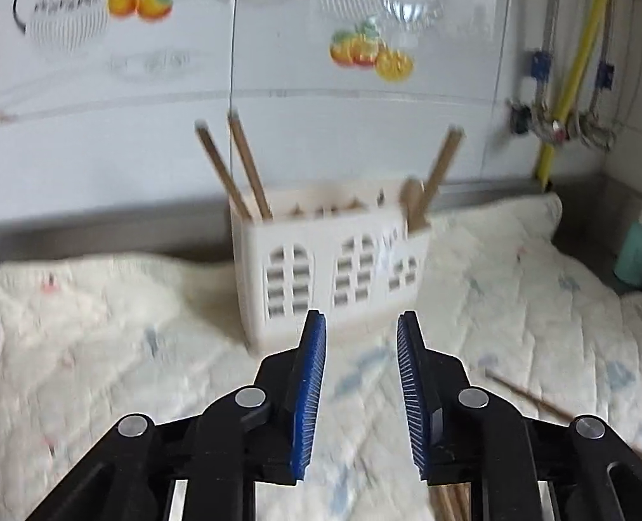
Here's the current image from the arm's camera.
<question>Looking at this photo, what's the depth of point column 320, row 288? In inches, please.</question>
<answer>13.7</answer>
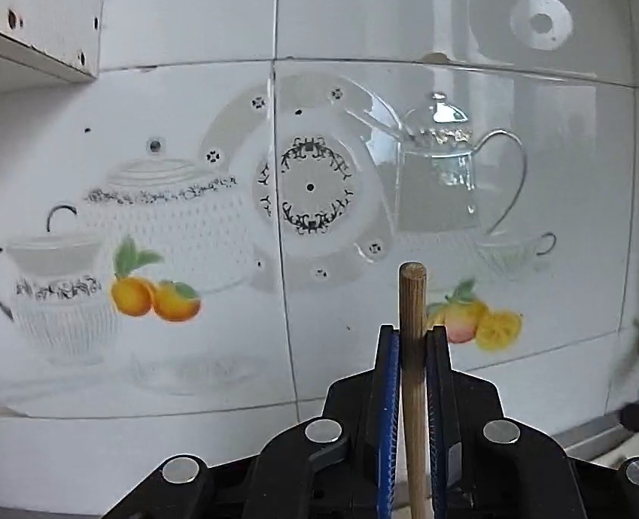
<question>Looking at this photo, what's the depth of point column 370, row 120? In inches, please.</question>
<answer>12.2</answer>
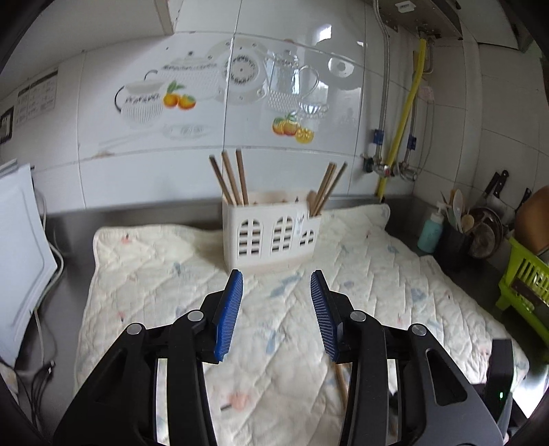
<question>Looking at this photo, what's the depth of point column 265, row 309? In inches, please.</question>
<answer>12.5</answer>
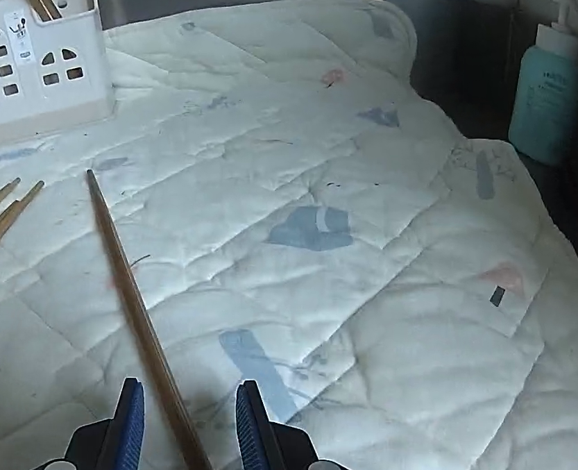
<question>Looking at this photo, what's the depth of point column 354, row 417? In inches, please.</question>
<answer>5.3</answer>
